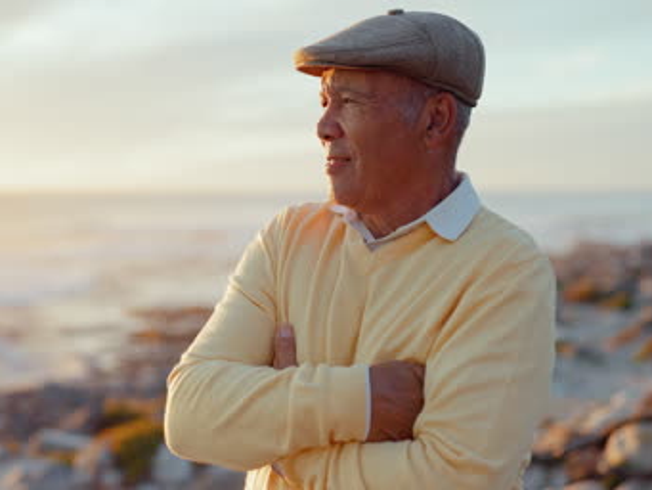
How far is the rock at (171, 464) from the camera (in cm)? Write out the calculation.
Edge pixels: (155, 456), (189, 478)
Real size: about 30.3 cm
Apparent size = sqrt((189 - 155)^2 + (478 - 456)^2) = 40 px
Focal length: about 800 px
Depth = focal length * real size / apparent size = 800 * 30.3 / 40 = 606.0 cm
